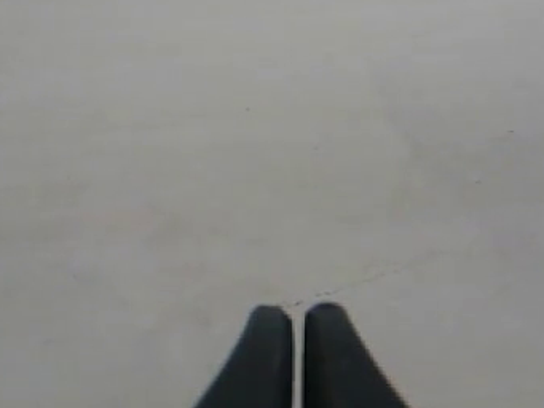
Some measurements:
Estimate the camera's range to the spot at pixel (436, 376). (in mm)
316mm.
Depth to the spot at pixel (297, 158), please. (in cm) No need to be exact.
43cm.
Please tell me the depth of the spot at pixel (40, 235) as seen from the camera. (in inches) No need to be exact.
15in.
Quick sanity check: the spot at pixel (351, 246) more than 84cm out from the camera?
Nope.
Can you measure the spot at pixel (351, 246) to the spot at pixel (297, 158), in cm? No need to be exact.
8cm.
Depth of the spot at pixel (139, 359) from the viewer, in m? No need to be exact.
0.33m.
